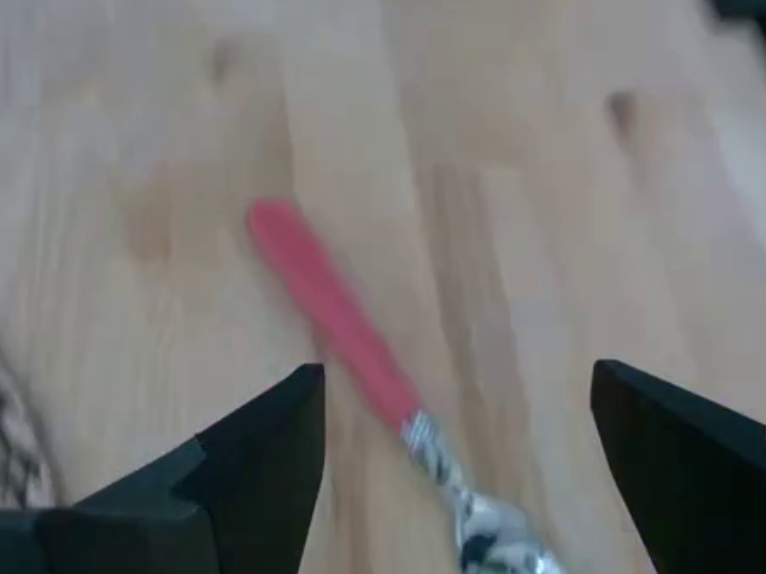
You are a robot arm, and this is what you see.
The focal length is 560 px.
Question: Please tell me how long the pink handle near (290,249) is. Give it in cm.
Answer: 9.8

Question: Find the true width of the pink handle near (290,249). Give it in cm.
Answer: 1.7

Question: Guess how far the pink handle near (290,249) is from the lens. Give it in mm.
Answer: 206

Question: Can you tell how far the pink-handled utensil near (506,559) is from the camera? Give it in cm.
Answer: 17.9

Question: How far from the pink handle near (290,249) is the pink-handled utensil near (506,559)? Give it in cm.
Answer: 12.9

